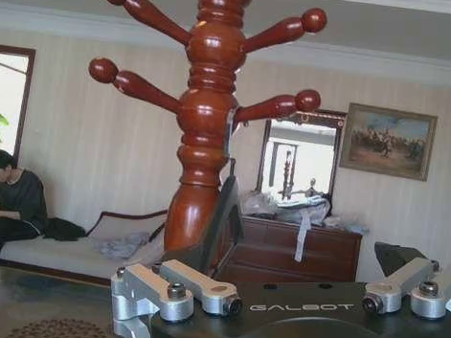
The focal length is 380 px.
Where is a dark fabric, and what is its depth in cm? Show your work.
Position in the image: (22, 196)
Edges: (16, 211), (36, 176)
Span in the image = sqrt((36 - 16)^2 + (211 - 176)^2) = 40 px
Real span ≈ 32.0 cm
Distance from the camera = focal length * real span / span in the image = 380 * 32.0 / 40 = 304.0 cm
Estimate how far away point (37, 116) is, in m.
3.76
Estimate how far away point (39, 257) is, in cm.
294.2
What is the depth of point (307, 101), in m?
0.46
